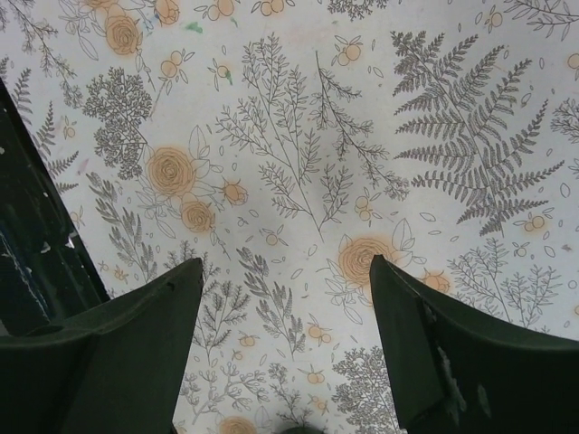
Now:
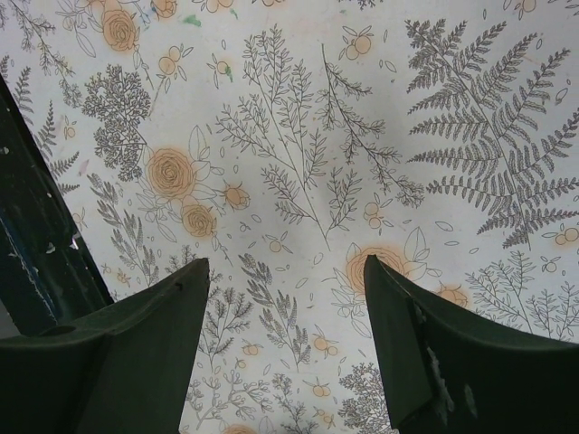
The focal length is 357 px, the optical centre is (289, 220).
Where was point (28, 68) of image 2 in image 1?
[28, 69]
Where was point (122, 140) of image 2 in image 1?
[123, 140]
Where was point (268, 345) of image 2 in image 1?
[264, 336]
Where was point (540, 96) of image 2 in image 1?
[508, 99]
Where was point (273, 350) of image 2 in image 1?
[269, 340]
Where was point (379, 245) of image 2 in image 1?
[369, 236]
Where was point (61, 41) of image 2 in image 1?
[64, 44]
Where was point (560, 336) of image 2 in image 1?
[531, 315]
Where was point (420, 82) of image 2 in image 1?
[404, 87]
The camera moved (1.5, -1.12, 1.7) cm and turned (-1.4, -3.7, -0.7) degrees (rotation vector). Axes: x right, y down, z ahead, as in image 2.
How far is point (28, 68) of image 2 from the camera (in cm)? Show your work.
Same point in image 1: (28, 69)
Lens distortion: small
Corrected for the turn = (28, 69) rotated by (1.4, 3.7, 0.7) degrees = (61, 62)
Disparity in x = 61 - 28 = 33 px
Pixels from centre = 61 - 289 = -228 px
Depth = (focal length * move right - pixels from centre * move ahead) / disparity = (357 * 1.5 - (-228) * 1.7) / 33 = (535.5 - (-387.6)) / 33 = 923.1 / 33 = 28.0 cm
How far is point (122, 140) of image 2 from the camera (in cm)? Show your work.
Same point in image 1: (123, 140)
Lens distortion: small
Corrected for the turn = (123, 140) rotated by (1.4, 3.7, 0.7) degrees = (150, 131)
Disparity in x = 150 - 122 = 28 px
Pixels from centre = 150 - 289 = -139 px
Depth = (focal length * move right - pixels from centre * move ahead) / disparity = (357 * 1.5 - (-139) * 1.7) / 28 = (535.5 - (-236.3)) / 28 = 771.8 / 28 = 27.6 cm
